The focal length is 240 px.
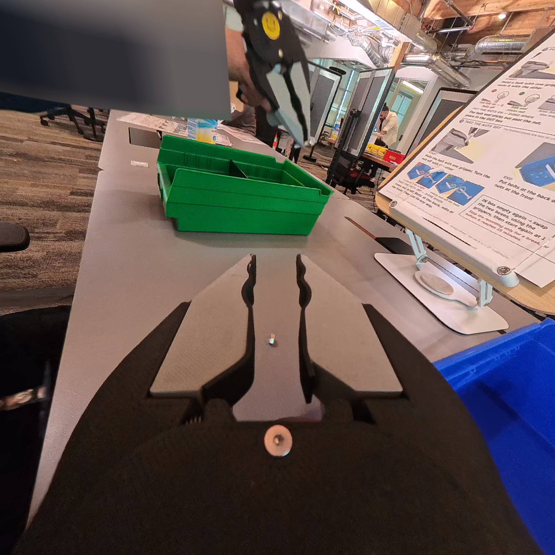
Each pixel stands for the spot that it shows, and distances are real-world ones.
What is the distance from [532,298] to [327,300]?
0.329 meters

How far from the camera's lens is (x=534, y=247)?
0.937 feet

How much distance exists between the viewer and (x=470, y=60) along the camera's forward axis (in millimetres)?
4743

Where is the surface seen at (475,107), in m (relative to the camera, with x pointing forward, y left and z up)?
(0.399, -0.333, 0.287)

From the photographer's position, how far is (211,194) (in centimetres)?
36.5

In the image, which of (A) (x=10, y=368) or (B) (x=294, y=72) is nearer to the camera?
(A) (x=10, y=368)

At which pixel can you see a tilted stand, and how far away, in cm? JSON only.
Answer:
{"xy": [482, 180], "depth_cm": 35.1}

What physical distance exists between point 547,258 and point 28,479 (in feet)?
1.849

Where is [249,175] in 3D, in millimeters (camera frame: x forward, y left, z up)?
(569, 67, 247)

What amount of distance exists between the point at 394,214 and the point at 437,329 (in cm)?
20.7

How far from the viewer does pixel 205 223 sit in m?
0.396

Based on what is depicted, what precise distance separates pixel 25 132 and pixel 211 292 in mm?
4065

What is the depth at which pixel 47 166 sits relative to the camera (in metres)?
2.107

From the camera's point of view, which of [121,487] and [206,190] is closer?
[121,487]

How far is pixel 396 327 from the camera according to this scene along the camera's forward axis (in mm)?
339

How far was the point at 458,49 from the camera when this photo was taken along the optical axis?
489.9cm

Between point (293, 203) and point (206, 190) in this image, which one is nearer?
point (206, 190)

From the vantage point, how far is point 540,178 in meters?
0.308
